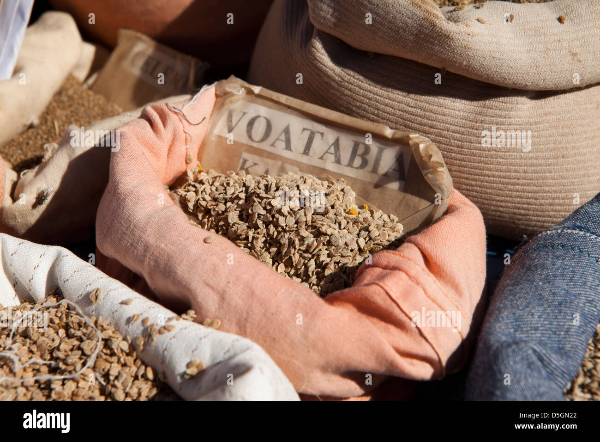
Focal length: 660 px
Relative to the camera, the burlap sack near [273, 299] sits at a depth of 0.23 meters.
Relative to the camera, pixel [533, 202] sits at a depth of 0.30 meters.
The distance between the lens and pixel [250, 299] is 0.24 meters.
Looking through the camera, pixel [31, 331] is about 0.25 meters away.
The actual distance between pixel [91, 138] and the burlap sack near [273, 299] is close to 0.14 meters.
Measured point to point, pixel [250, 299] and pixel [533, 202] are 0.14 meters apart.
